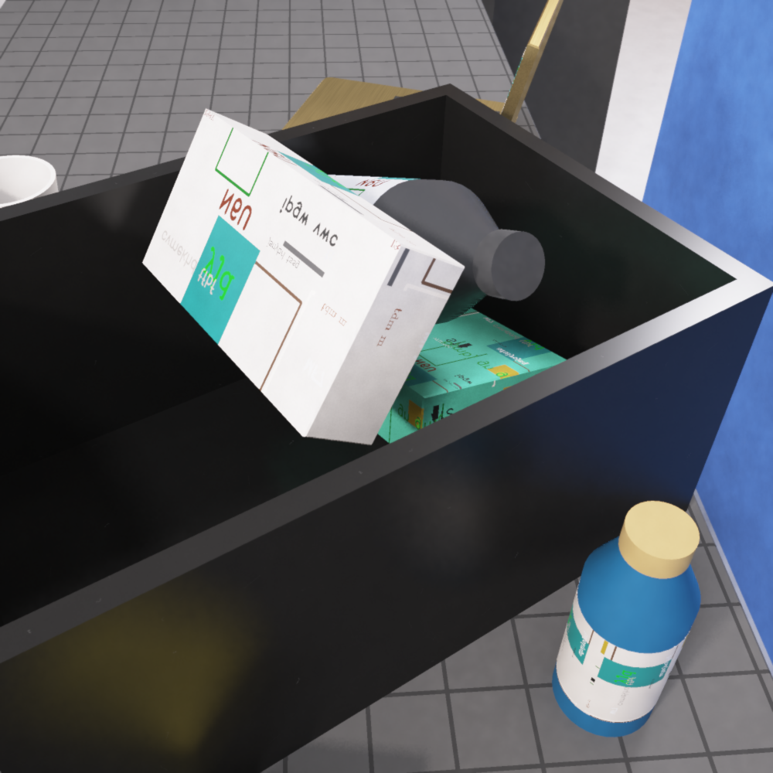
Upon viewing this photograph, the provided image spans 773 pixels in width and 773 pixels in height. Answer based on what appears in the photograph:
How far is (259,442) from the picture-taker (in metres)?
0.57

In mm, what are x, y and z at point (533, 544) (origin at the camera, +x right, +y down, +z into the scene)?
(73, 79, 440)

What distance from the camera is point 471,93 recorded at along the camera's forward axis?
0.96 m

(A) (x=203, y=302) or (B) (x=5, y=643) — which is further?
(A) (x=203, y=302)

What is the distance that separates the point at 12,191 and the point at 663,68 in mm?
2265

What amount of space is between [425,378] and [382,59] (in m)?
0.69

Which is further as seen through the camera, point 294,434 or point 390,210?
point 294,434

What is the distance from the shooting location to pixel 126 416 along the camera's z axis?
57.2cm

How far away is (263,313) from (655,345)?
0.17m

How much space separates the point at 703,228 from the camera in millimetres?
1292

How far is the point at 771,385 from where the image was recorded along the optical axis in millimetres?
1110

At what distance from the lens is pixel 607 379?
0.38 meters

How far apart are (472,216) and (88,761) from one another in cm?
27.4

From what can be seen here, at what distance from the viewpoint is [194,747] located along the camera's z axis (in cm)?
36.7

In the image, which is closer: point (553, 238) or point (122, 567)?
point (122, 567)

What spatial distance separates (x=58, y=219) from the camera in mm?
466

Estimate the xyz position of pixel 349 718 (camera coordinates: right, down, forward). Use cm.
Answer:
(-1.9, 16.4, 43.7)
